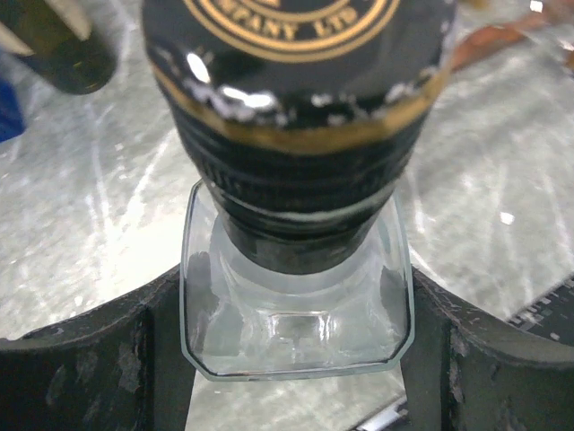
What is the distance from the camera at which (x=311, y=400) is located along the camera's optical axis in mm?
316

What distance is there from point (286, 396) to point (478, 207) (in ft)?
0.773

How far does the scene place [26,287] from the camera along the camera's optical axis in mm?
360

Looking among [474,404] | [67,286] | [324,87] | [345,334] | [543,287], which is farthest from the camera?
[67,286]

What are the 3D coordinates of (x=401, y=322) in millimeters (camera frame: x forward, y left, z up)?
(114, -34, -32)

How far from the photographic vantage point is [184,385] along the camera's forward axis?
0.121 metres

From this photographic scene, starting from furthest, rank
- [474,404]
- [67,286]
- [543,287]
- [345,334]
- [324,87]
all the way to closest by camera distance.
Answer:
[67,286] > [543,287] > [345,334] > [474,404] > [324,87]

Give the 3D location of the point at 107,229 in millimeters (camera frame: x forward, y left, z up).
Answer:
(366, 162, -13)

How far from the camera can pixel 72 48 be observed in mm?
348

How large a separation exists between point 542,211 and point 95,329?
0.372 m

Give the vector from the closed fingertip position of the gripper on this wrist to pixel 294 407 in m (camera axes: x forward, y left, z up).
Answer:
(0.167, 0.001, -0.139)

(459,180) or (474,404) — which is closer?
(474,404)

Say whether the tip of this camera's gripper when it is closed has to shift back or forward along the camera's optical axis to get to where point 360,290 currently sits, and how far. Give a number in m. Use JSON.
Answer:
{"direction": "back", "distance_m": 0.037}

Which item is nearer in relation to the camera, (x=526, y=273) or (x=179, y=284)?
(x=179, y=284)

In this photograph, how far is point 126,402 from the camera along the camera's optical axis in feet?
0.278

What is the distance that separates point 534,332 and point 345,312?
28.7 centimetres

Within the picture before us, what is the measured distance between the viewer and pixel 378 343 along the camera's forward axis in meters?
0.111

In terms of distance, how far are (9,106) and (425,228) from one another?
400 millimetres

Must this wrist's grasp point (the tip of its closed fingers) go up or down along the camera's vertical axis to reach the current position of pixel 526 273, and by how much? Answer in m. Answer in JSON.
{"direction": "down", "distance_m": 0.033}

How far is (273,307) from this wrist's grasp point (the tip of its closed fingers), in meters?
0.039

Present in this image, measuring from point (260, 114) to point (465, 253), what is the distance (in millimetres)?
329

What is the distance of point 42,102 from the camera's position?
1.320ft

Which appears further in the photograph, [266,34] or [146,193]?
[146,193]

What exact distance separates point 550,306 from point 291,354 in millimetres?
307

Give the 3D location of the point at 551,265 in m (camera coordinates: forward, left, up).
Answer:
(0.322, -0.235, -0.044)

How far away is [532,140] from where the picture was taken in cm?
35.0

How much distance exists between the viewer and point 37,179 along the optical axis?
383mm
